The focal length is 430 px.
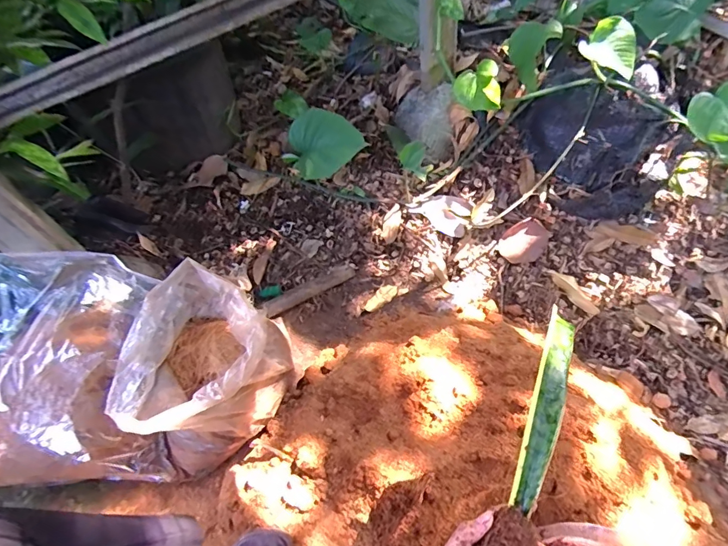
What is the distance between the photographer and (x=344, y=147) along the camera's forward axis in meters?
0.85

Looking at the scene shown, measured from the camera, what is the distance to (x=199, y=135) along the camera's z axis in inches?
39.55

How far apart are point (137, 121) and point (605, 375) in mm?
947

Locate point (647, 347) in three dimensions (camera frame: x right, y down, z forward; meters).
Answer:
(0.502, 0.132, 0.727)

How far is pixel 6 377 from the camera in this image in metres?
0.66

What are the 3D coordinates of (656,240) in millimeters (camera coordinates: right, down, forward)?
(579, -65, 813)

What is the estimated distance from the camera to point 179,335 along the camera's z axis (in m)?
0.69

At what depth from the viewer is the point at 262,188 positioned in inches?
40.31

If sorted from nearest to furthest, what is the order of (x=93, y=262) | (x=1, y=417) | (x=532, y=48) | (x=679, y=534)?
(x=679, y=534)
(x=1, y=417)
(x=93, y=262)
(x=532, y=48)

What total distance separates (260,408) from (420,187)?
58.4cm

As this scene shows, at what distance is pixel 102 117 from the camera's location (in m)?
0.79

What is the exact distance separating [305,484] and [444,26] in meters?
0.85

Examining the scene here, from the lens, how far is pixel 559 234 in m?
0.87

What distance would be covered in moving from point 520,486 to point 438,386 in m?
0.29

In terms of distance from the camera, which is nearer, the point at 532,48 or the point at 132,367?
the point at 132,367

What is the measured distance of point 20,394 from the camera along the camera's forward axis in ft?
2.13

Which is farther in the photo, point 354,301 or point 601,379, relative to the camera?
point 354,301

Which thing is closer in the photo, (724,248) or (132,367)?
(132,367)

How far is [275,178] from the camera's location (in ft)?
3.39

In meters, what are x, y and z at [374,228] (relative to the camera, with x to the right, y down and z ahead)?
(0.025, -0.100, 0.951)

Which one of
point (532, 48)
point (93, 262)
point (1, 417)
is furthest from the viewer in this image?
point (532, 48)

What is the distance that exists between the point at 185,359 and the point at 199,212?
41.4 centimetres

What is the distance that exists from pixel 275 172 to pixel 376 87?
14.68 inches
